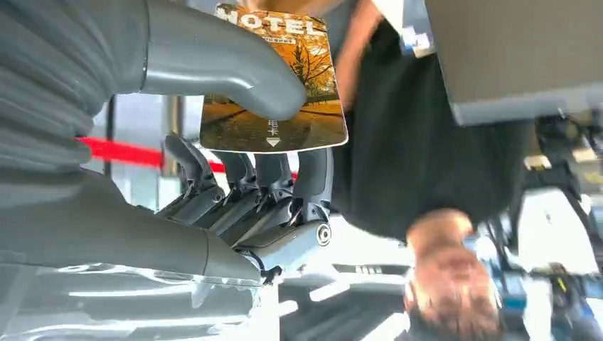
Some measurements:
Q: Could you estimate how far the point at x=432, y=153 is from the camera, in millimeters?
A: 621 millimeters
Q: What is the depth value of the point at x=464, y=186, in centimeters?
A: 61.5 centimeters
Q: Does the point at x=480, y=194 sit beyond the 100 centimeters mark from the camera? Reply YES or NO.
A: NO
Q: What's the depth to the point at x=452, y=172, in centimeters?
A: 61.6 centimeters
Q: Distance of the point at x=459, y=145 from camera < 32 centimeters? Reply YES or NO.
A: NO
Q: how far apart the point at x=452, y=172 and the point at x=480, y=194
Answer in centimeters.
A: 7.1 centimeters
